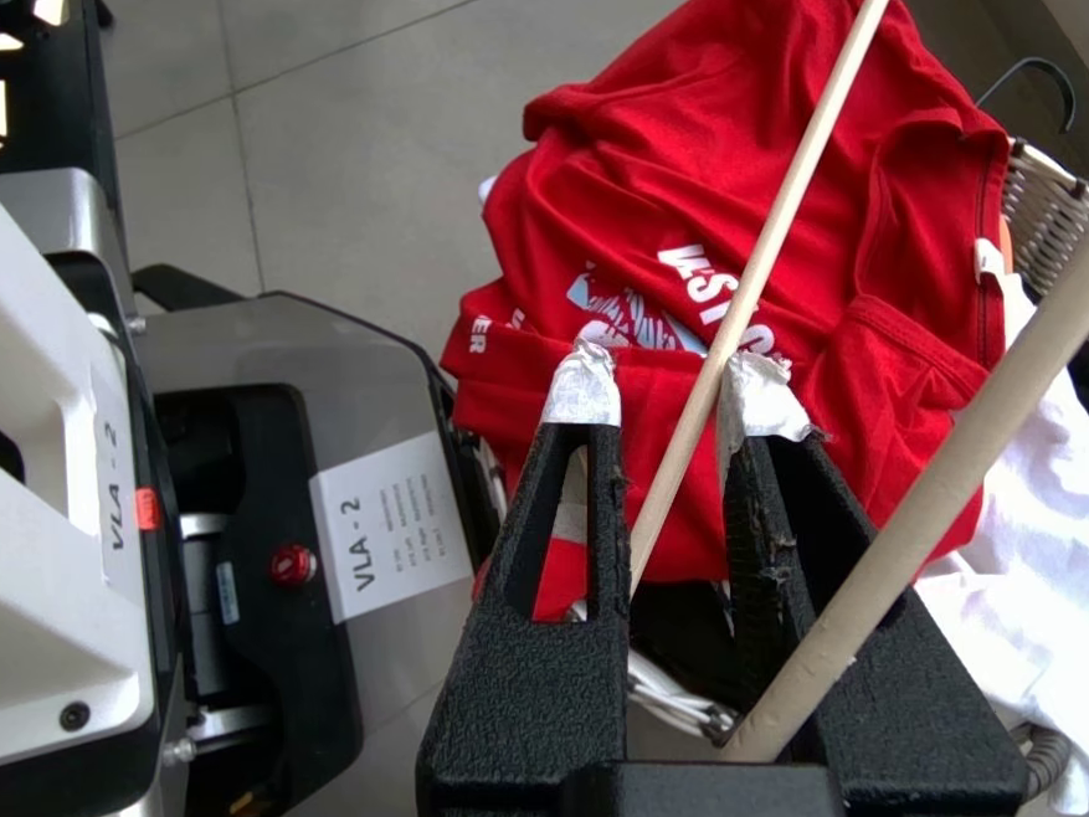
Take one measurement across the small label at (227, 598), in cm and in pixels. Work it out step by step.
Actual size ≈ 4.2 cm
Edge pixels: (223, 563), (231, 623)
Apparent size = √((231 − 223)² + (623 − 563)²) = 61 px
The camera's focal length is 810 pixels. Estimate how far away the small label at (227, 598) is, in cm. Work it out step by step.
Depth = focal length × actual size / apparent size = 810 × 4.2 / 61 = 55.8 cm
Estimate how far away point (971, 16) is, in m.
0.871
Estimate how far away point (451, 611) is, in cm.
50.6
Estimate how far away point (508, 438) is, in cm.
40.7
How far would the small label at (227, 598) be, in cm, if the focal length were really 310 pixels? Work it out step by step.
Depth = focal length × actual size / apparent size = 310 × 4.2 / 61 = 21.3 cm
